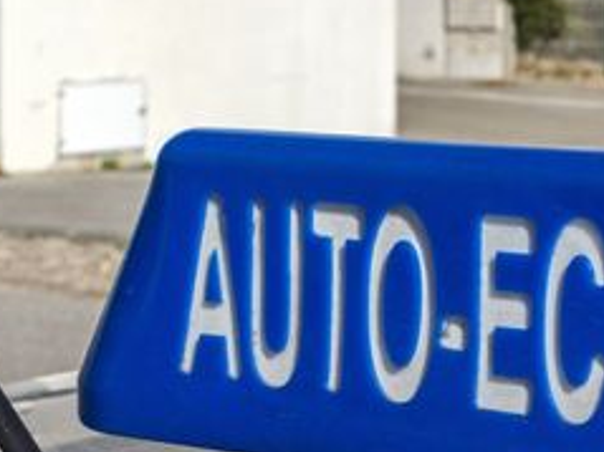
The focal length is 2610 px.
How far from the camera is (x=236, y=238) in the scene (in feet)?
7.32

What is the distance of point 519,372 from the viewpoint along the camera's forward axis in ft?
6.81

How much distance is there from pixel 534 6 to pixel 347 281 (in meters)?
25.2

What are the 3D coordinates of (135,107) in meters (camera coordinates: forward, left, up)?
(18.22, 1.16, 0.83)

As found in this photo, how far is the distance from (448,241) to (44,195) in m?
14.3

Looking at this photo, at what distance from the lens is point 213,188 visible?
7.34 ft

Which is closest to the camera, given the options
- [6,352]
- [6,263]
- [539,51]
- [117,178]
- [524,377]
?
[524,377]

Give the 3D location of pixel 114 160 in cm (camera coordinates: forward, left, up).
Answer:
(1821, 130, 46)

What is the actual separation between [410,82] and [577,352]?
82.6ft

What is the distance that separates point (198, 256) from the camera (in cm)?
226

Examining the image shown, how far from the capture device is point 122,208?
15749 mm

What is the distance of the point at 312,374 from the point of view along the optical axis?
221cm

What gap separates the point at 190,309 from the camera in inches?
89.6

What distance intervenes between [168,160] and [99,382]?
0.22 m

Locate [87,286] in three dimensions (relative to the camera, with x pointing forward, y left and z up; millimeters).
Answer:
(12834, 1055, -298)

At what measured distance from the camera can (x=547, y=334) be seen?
204cm

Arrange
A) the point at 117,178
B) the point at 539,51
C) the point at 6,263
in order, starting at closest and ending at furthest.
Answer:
the point at 6,263 < the point at 117,178 < the point at 539,51

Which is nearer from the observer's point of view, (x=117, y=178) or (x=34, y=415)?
(x=34, y=415)

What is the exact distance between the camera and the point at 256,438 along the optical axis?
2229 mm

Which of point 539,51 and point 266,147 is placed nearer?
point 266,147

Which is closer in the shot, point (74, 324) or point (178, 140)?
point (178, 140)

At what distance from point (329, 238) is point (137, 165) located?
16.1 m

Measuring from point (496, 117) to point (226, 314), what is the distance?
21018 mm
